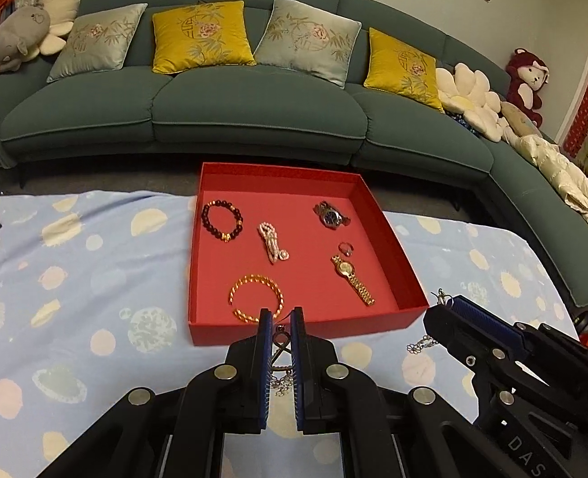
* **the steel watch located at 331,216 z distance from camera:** 388 millimetres
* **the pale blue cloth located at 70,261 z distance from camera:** 258 millimetres
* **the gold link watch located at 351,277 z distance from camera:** 331 millimetres
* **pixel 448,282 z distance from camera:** 368 millimetres
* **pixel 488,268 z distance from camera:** 415 millimetres
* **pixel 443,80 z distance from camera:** 1174 millimetres
